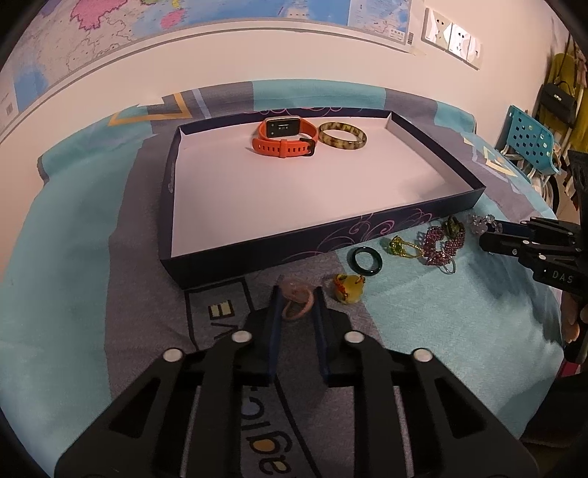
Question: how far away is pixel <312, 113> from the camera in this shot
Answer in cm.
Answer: ~25 cm

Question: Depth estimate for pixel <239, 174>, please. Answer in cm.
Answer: ~20 cm

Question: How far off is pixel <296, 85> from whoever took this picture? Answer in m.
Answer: ~0.31 m

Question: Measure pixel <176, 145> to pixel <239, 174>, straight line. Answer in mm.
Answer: ~77 mm

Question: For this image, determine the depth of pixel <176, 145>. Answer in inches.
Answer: ~8 in

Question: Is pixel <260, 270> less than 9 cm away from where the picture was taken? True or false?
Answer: false

